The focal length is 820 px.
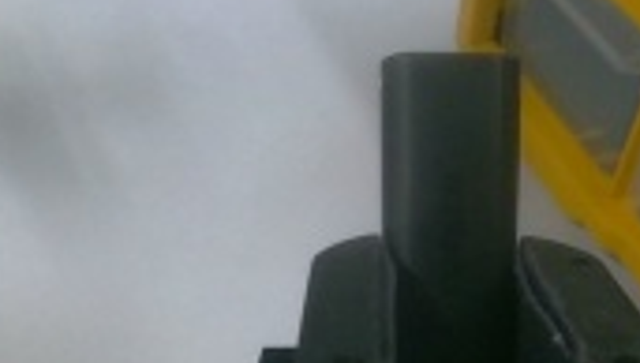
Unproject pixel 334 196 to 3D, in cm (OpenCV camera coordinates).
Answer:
(0.8, 0.8, 39.6)

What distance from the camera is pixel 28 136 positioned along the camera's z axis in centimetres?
43.3

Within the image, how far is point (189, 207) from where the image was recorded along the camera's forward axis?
39.5cm

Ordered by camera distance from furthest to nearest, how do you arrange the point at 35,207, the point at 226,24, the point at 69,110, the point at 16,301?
the point at 226,24, the point at 69,110, the point at 35,207, the point at 16,301

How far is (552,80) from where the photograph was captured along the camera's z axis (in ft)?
1.291

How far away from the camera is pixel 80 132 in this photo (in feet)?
1.423

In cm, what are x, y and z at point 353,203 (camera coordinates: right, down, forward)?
(1.7, 1.1, 39.3)

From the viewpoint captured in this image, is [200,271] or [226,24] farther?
[226,24]

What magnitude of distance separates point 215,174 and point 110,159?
5.5 cm

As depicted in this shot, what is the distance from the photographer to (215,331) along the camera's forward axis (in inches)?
13.64

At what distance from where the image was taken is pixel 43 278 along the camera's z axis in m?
0.370

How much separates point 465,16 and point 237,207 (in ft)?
0.514

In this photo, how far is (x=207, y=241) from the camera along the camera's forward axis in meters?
0.381

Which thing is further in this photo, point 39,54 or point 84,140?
point 39,54

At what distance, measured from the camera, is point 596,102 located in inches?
14.17

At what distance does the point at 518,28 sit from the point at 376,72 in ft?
0.278

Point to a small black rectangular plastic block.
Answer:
(447,207)

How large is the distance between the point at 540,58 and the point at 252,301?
183 mm
